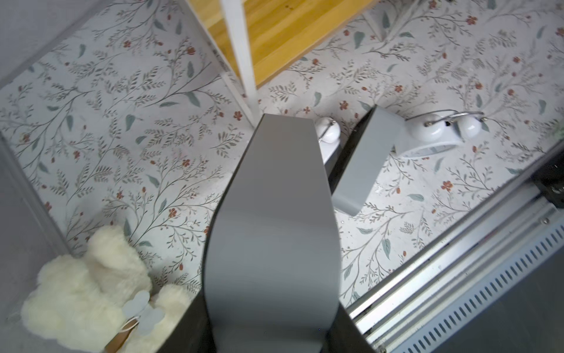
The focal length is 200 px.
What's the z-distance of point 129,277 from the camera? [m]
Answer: 0.315
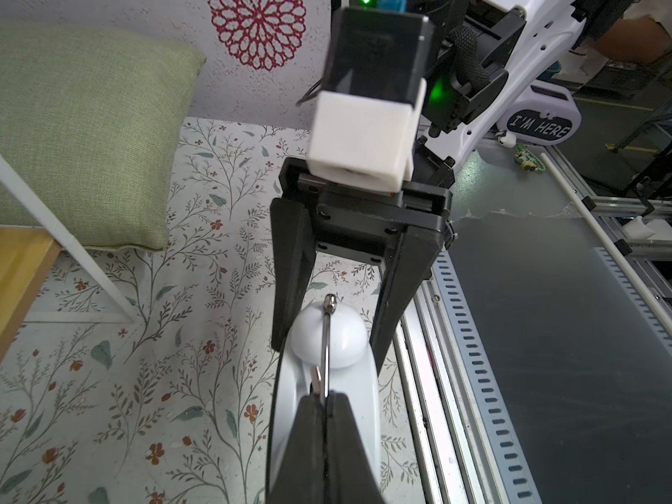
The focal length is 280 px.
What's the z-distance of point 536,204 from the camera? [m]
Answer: 0.625
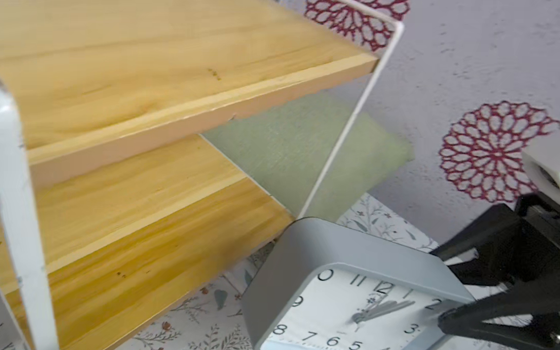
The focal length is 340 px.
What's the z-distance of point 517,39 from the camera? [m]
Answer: 0.695
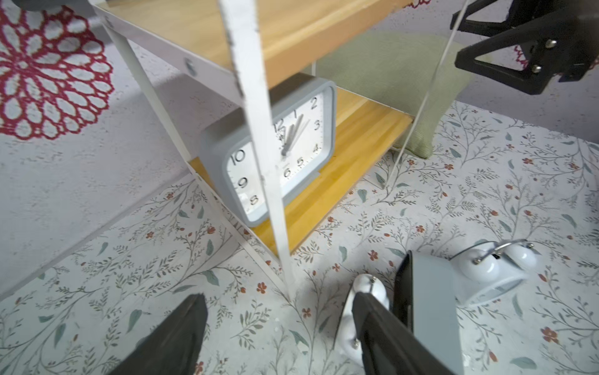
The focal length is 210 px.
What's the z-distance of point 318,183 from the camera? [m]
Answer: 0.257
